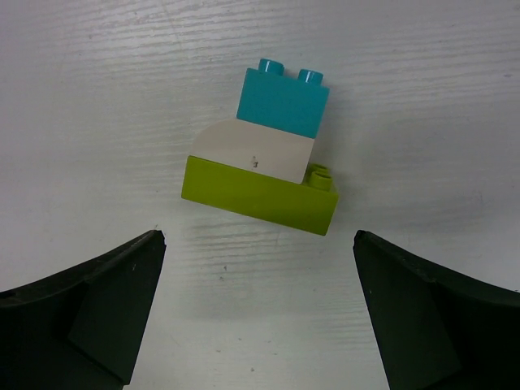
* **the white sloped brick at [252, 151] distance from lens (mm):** 125
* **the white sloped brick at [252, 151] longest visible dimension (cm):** 4.4
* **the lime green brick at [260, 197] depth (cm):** 13.1
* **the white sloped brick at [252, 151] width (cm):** 1.8
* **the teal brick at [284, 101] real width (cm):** 1.9
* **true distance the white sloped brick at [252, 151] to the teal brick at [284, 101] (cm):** 2.2
